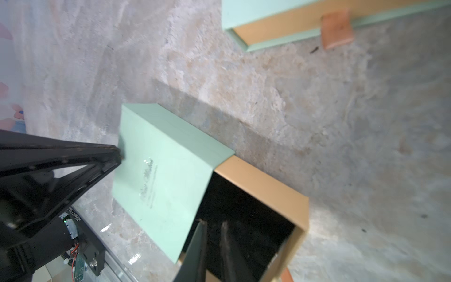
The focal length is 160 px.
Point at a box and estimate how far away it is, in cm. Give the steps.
Pixel: (182, 179)
Edges: (122, 156), (290, 260)
Apparent size = √((290 - 122)² + (260 - 156)²) = 198 px
Physical size ≈ 13.7 cm
Distance = focal length × physical size / apparent size = 160 × 13.7 / 198 = 11.1 cm
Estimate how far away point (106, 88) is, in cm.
19.2
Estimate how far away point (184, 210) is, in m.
0.11
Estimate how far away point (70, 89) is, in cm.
23.5
